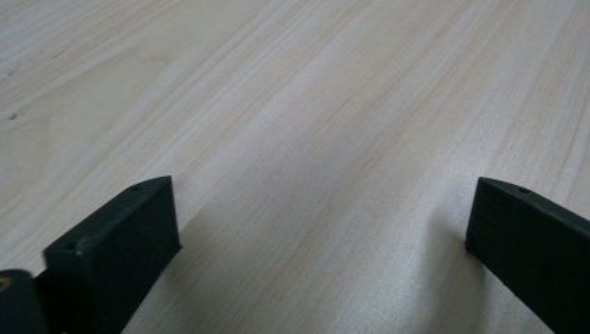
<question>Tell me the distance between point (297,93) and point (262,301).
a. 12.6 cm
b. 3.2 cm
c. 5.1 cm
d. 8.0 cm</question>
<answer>d</answer>
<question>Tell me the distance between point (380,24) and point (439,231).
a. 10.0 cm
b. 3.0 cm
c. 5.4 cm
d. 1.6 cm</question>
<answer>a</answer>
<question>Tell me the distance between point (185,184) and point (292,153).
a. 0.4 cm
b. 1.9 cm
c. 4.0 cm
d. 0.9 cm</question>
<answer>c</answer>
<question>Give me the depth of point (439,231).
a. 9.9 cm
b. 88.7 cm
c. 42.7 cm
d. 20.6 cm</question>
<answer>a</answer>
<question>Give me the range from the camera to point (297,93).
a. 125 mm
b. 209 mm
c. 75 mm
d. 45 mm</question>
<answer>a</answer>
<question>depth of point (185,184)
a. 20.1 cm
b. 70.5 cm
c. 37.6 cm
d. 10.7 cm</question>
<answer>d</answer>
